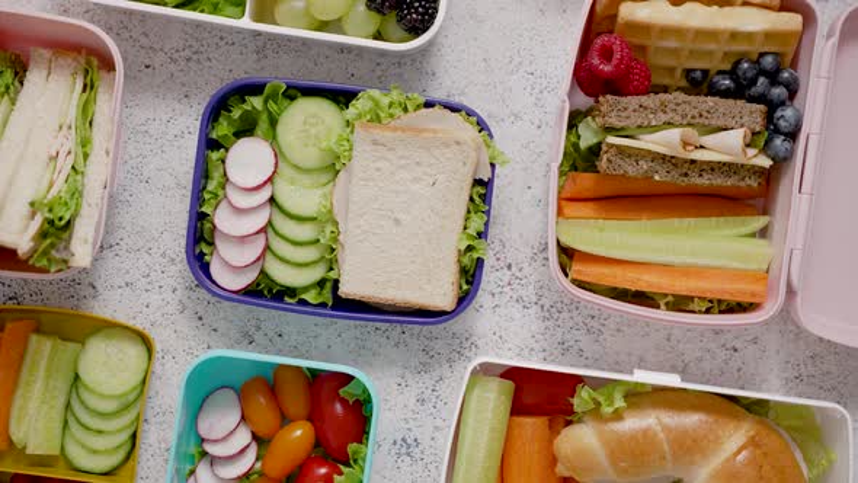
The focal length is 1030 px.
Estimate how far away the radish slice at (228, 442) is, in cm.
61.2
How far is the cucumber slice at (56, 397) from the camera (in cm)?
61.1
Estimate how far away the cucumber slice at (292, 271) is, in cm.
59.8
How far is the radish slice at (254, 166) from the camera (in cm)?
59.1
